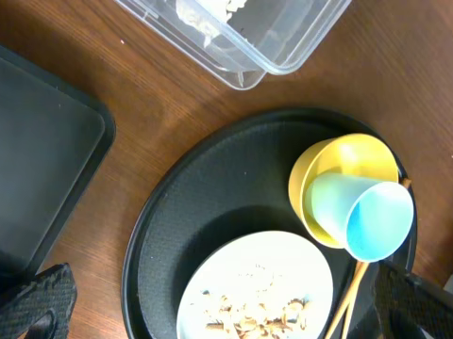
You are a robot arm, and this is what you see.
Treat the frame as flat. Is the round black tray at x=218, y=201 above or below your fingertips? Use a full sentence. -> The round black tray at x=218, y=201 appears above the fingertips in the frame.
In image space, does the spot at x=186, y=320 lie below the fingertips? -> Yes.
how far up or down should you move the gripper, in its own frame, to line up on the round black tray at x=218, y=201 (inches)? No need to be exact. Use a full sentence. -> The up/down move of the end effector in its own frame that lines it up with the round black tray at x=218, y=201 is 4 inches down.
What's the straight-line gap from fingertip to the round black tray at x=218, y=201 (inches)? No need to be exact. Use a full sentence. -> The round black tray at x=218, y=201 is located 9 inches from the end effector's fingertips.
